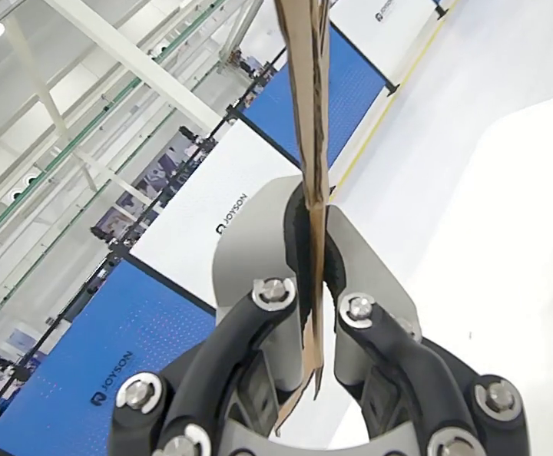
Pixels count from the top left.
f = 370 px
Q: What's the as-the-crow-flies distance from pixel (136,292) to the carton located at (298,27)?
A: It comes to 2.93 m.
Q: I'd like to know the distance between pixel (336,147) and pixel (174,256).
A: Around 1.78 m, point to point.
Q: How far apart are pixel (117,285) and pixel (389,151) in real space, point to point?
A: It's about 2.30 m.
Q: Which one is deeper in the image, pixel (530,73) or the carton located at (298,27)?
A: The more distant is pixel (530,73).
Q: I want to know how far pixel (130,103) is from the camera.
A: Pixel (130,103) sits about 5.37 m away.
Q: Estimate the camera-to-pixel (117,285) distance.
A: It's 2.74 m away.
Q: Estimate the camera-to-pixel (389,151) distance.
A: Roughly 2.90 m from the viewpoint.
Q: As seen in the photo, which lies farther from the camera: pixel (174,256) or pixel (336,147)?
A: The farther one is pixel (336,147).
